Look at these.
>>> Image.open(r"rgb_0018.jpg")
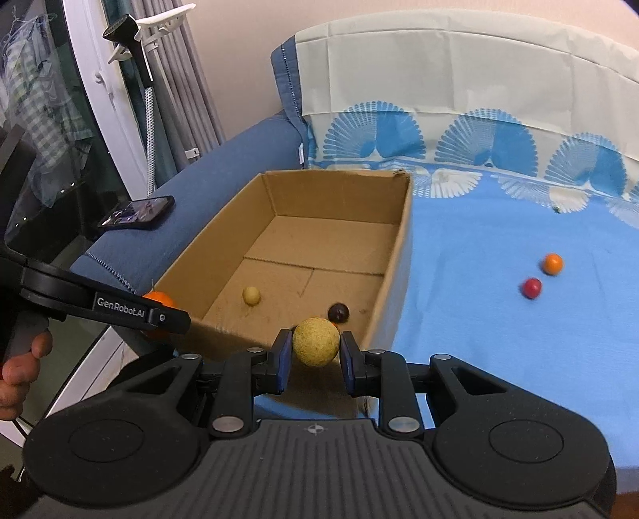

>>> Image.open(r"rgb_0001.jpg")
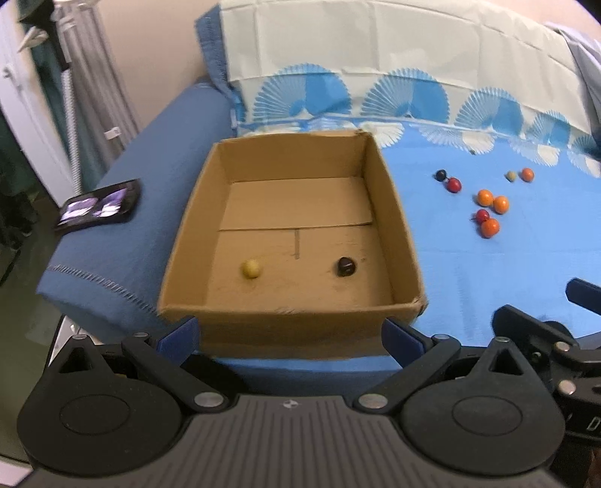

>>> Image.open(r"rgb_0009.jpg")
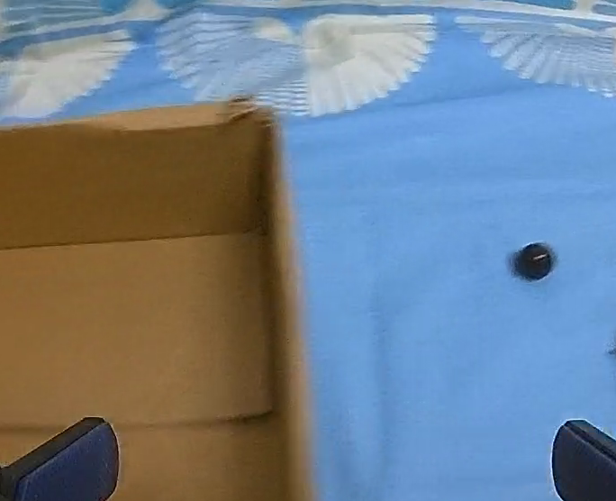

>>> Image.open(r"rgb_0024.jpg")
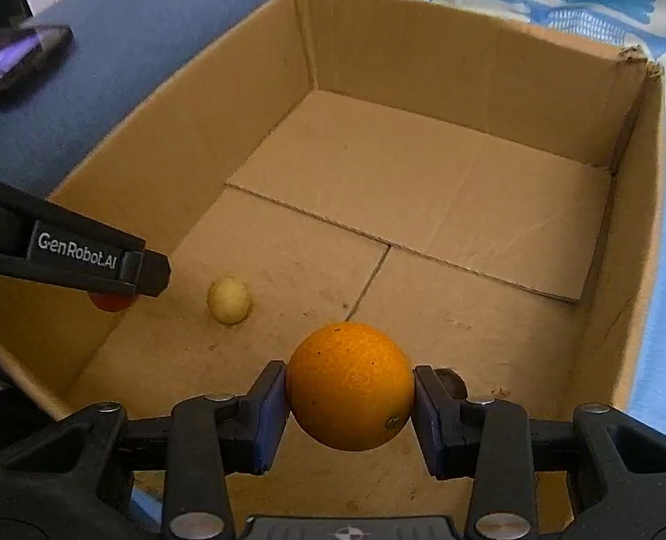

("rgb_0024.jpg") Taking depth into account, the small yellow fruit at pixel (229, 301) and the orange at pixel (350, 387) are 19 cm apart.
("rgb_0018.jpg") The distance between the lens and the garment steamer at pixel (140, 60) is 60 cm.
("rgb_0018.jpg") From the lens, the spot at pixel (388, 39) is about 55 cm away.
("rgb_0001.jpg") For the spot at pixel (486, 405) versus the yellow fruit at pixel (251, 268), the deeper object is the yellow fruit at pixel (251, 268).
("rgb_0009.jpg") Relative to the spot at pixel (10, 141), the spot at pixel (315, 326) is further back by 6 cm.
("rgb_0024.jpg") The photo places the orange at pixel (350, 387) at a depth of 12 cm.
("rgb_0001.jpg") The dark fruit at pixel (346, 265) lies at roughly 38 cm from the camera.
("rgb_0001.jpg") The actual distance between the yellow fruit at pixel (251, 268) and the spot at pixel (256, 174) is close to 22 cm.
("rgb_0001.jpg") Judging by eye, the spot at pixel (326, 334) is 29 cm from the camera.
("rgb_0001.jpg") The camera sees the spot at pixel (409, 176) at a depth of 55 cm.
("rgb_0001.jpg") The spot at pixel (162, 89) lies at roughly 83 cm from the camera.
